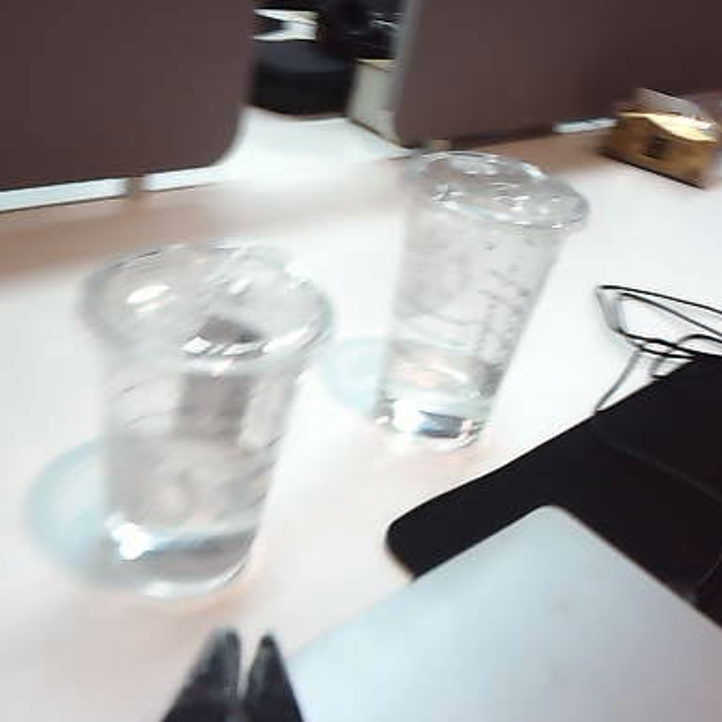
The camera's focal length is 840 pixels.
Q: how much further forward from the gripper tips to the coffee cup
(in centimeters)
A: Only counting the approach direction, the coffee cup is forward of the fingertip plane by 18.9 cm.
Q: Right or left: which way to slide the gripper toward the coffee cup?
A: With respect to the fingers, the coffee cup is located on the left.
